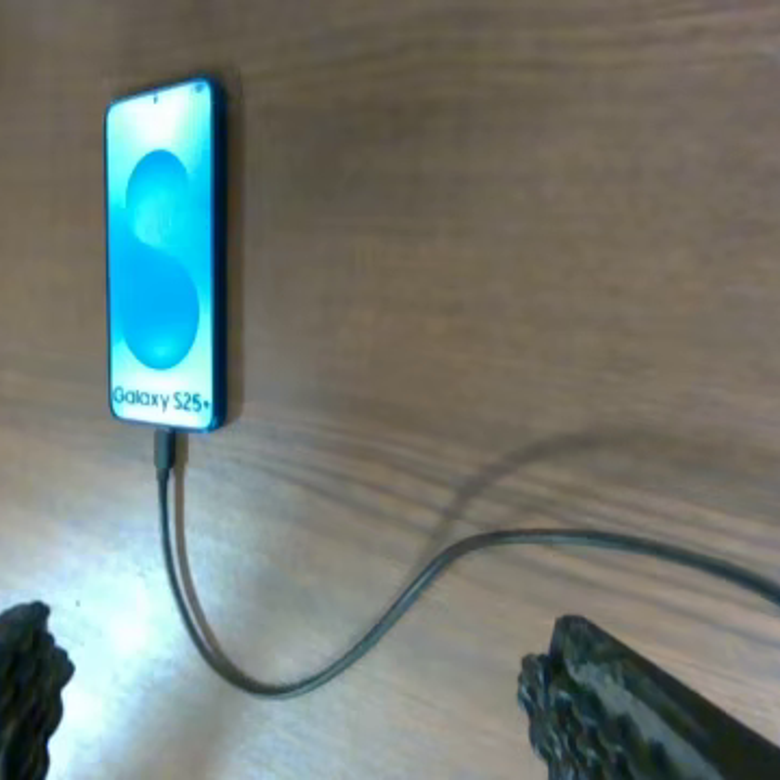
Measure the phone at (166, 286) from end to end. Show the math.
Real size: about 15.9 cm
Edges: (163, 88), (169, 426)
Size in the image = sqrt((169 - 163)^2 + (426 - 88)^2) = 338 px
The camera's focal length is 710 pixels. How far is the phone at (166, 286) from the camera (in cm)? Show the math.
Depth = focal length * real size / size in the image = 710 * 15.9 / 338 = 33.4 cm
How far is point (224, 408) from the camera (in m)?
0.33
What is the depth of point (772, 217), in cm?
20.4
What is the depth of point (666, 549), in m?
0.23
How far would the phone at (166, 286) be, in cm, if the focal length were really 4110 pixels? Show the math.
Depth = focal length * real size / size in the image = 4110 * 15.9 / 338 = 193.3 cm
